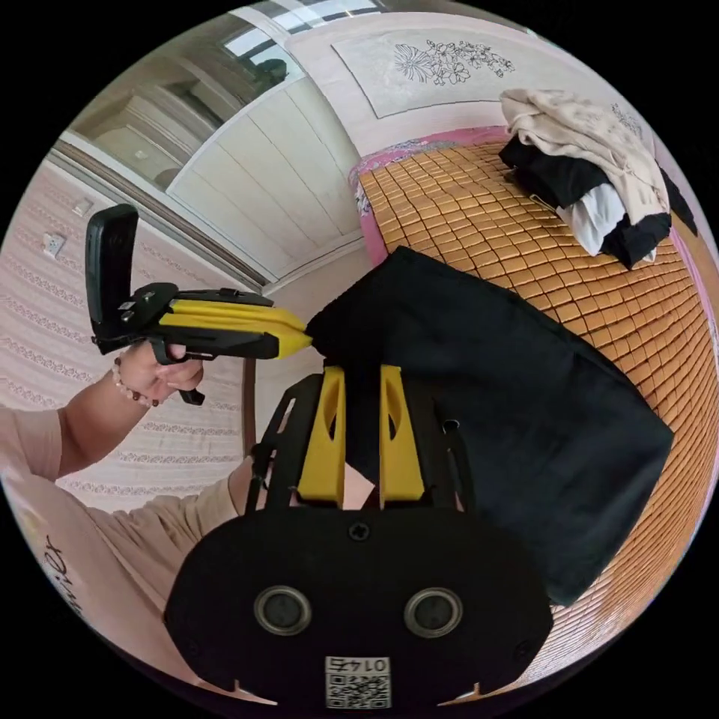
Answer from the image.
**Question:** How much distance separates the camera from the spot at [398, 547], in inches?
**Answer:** 1.5 inches.

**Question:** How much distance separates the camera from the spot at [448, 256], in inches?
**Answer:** 9.5 inches.

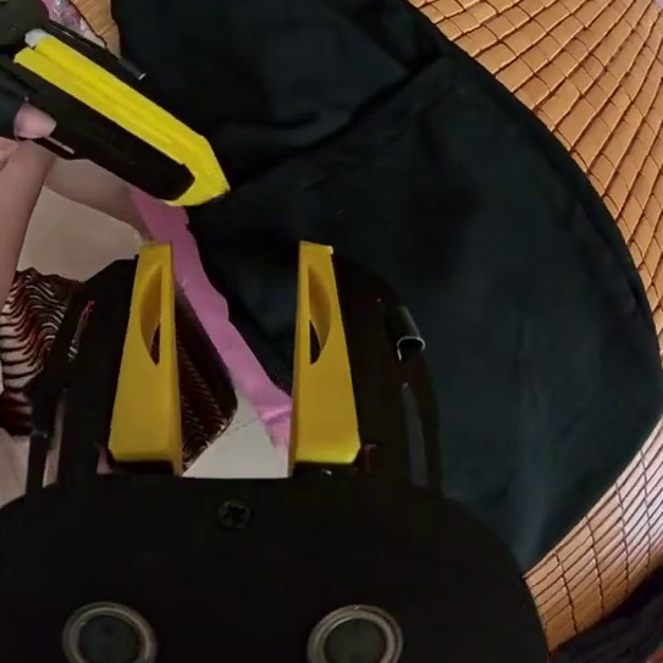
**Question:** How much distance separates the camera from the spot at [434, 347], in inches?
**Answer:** 9.2 inches.

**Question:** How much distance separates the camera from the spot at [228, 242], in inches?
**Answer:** 8.8 inches.

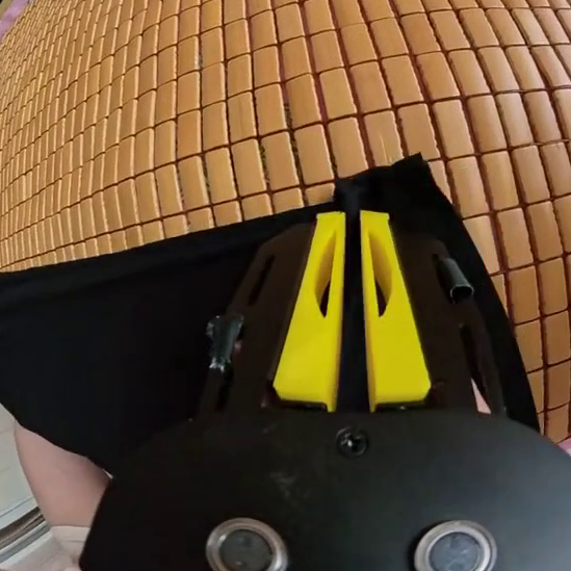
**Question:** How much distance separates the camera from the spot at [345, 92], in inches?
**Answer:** 6.2 inches.

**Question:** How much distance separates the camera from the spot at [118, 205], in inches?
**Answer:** 9.3 inches.

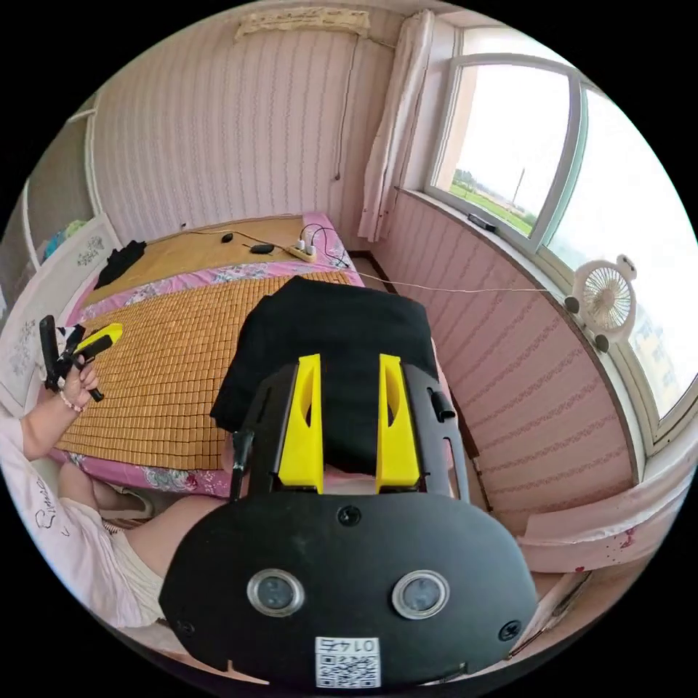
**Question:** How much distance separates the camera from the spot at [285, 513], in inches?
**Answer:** 1.7 inches.

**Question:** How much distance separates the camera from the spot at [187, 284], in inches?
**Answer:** 31.8 inches.

